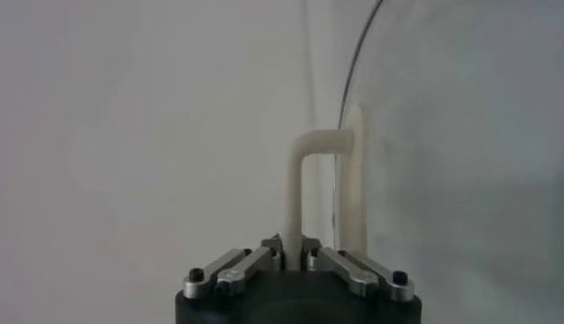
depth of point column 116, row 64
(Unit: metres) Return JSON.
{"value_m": 0.533}

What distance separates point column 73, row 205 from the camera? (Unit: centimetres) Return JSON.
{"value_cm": 50.7}

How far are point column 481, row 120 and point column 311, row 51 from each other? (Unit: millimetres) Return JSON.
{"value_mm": 395}

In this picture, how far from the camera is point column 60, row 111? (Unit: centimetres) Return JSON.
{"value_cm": 51.7}

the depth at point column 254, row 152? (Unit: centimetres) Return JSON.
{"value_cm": 54.9}

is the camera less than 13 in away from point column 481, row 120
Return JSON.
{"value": true}

